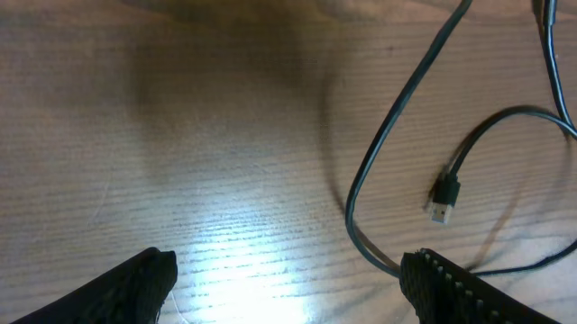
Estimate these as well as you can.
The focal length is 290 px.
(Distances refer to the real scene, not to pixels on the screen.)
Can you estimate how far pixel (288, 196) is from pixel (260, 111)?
~2.2 inches
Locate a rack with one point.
not found
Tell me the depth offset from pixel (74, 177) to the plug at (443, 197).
~2.4 inches
